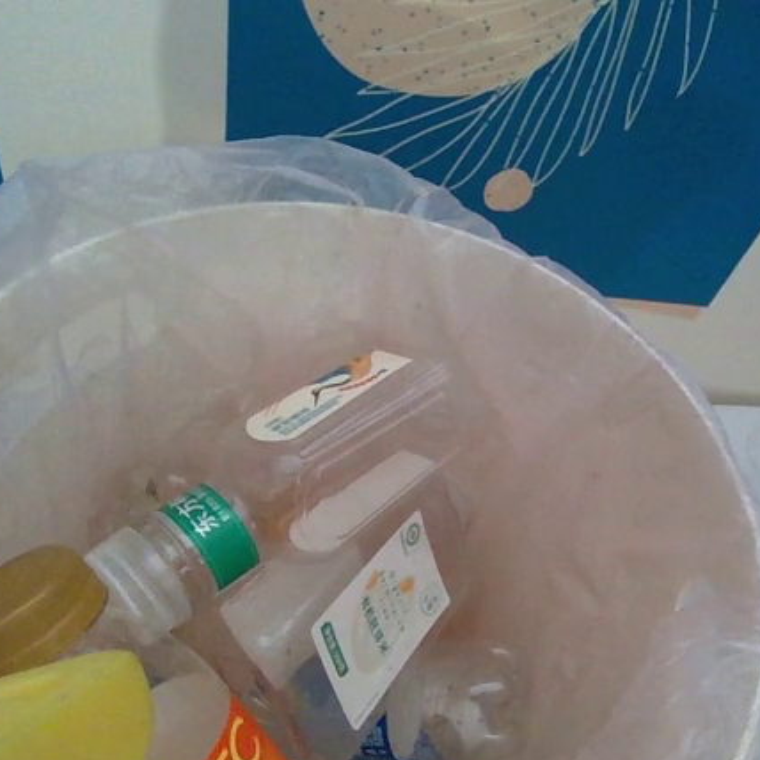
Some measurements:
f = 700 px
Prompt: Answer true or false: in the wrist camera view, the gripper is to the left of the white cap near x=148, y=590.
Response: false

Prompt: Because of the white cap near x=148, y=590, which side of the frame is the safe lane, left or right?
Response: right

